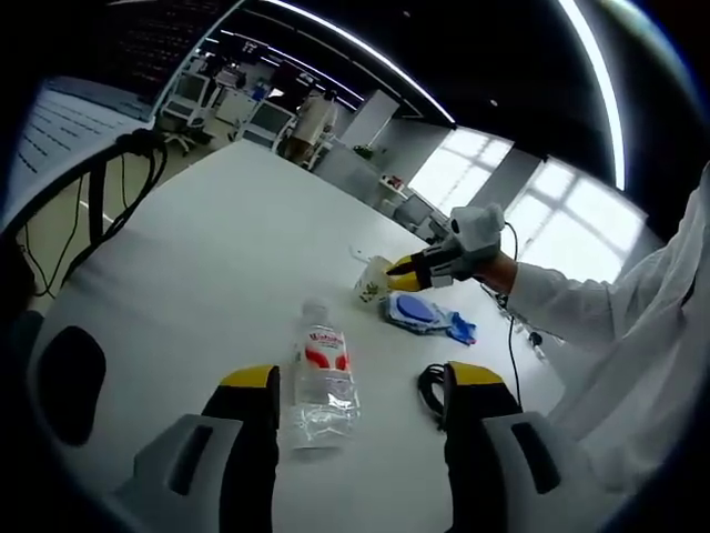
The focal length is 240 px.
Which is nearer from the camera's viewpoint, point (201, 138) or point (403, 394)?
point (403, 394)

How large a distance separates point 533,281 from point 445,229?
9.915ft

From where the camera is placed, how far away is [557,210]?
2.045m

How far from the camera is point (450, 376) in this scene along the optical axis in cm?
10.1

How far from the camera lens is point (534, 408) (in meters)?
0.509

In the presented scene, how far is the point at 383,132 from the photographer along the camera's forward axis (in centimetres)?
619.4

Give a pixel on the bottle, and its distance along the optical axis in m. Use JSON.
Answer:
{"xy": [322, 373], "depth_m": 0.190}

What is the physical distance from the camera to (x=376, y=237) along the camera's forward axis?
81.8 centimetres

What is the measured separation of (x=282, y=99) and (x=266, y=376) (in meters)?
2.972

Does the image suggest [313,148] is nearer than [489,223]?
No

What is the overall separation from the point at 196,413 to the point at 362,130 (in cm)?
624.2

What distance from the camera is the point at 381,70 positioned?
3811mm

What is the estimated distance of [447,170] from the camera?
3889mm

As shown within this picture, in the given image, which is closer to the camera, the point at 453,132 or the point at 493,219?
the point at 493,219

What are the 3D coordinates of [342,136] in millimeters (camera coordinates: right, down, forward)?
(-503, -3207, 5230)

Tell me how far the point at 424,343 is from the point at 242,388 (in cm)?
42.2

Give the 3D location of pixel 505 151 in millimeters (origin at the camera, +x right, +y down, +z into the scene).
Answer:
(2306, -1812, 2932)

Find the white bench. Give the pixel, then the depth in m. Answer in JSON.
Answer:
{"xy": [222, 254], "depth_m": 0.289}

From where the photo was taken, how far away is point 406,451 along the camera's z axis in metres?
0.212
